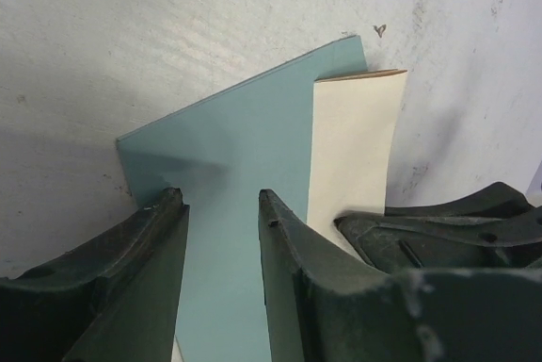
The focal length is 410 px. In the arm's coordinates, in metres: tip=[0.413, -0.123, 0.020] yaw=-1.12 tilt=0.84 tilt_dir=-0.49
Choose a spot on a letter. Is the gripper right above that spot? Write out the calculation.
Letter: pixel (356, 141)
Where the gripper would land: (196, 183)
Offset right in the picture: about 0.096 m
Offset up in the picture: about -0.006 m (measured parallel to the ground, though from here the point appears above the landing spot)
Picture right, in the arm's axes = (cos(yaw), sin(yaw)) = (cos(-1.12), sin(-1.12)) = (0.436, -0.900)
Picture up, in the arm's axes = (-sin(yaw), cos(yaw)) = (0.900, 0.436)
Move = offset right * picture right + offset up * picture up = 0.096 * (0.436, -0.900) + (-0.006) * (0.900, 0.436) = (0.036, -0.089) m
New position = tip + move = (0.413, -0.123) + (0.036, -0.089) = (0.449, -0.212) m
Length of the move = sqrt(0.036^2 + (-0.089)^2) = 0.096 m
Lined up (within 0.02 m)? 0.096 >= 0.02, so no
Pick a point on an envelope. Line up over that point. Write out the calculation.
Envelope: pixel (235, 141)
Where the gripper would land: (196, 183)
Offset right in the picture: about 0.020 m
Offset up in the picture: about 0.012 m
Picture right, in the arm's axes = (cos(yaw), sin(yaw)) = (cos(-1.12), sin(-1.12)) = (0.436, -0.900)
Picture up, in the arm's axes = (-sin(yaw), cos(yaw)) = (0.900, 0.436)
Move = offset right * picture right + offset up * picture up = 0.020 * (0.436, -0.900) + 0.012 * (0.900, 0.436) = (0.020, -0.013) m
New position = tip + move = (0.413, -0.123) + (0.020, -0.013) = (0.433, -0.136) m
Length of the move = sqrt(0.020^2 + (-0.013)^2) = 0.024 m
Lined up before the move (within 0.02 m)? 0.024 >= 0.02, so no
